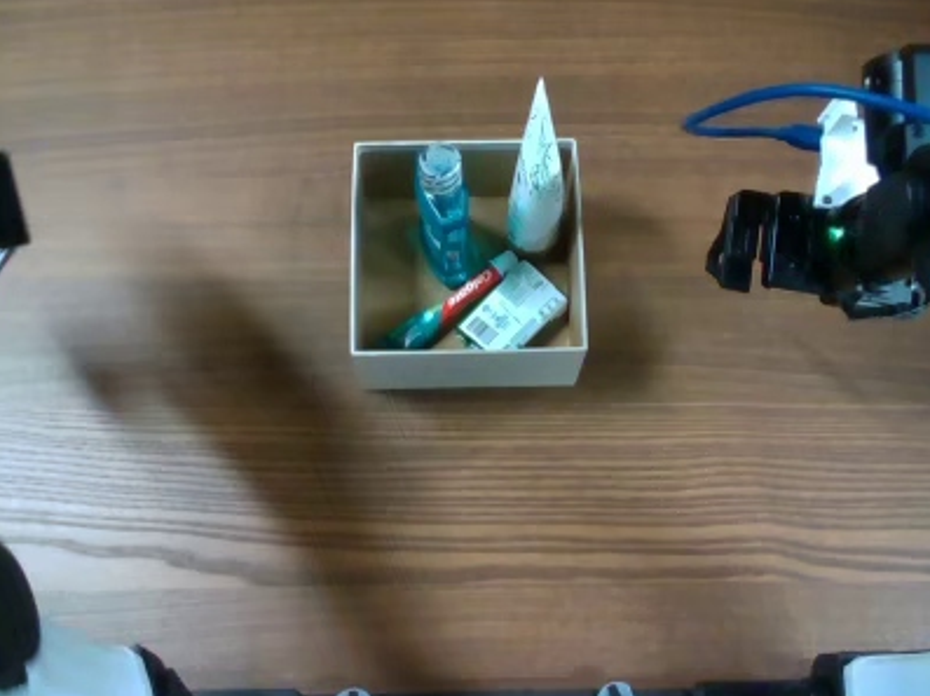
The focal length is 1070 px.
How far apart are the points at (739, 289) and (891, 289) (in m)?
0.100
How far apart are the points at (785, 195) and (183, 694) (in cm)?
52.2
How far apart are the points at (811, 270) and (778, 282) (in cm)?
2.5
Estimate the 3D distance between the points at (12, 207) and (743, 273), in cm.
49.7
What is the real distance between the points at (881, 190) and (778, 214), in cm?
13.0
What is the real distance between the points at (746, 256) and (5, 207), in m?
0.501
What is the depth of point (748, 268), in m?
0.722
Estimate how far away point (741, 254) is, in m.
0.715
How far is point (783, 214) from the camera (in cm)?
70.1
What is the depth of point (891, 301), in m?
0.712
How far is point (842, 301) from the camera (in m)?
0.711
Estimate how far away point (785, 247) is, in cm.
69.9
